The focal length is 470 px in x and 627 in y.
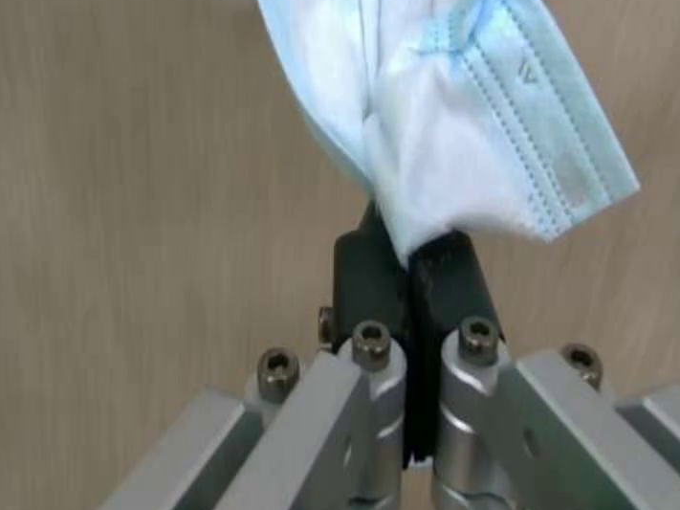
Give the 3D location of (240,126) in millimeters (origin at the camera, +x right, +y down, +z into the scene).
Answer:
(-42, -41, 198)

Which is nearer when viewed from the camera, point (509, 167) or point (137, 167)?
point (509, 167)

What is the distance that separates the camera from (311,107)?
0.118 meters

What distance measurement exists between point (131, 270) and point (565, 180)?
0.524ft

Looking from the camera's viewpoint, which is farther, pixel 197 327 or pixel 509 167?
pixel 197 327

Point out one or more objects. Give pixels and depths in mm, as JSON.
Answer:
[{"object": "pale blue pleated face mask", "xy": [427, 69], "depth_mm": 111}]

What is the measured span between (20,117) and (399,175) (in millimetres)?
177

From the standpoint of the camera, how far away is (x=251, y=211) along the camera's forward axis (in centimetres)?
19.2

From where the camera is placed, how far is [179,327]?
0.192 m

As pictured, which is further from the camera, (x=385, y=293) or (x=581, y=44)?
(x=581, y=44)

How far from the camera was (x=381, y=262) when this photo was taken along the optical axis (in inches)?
4.53

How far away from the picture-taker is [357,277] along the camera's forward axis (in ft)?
0.366

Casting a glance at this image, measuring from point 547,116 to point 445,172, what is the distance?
26 millimetres

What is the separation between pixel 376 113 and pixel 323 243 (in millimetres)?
80

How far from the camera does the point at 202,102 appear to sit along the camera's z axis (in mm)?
200

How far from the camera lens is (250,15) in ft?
0.678

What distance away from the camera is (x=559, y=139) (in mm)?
109

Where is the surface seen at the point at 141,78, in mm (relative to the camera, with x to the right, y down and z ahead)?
(-86, -58, 202)
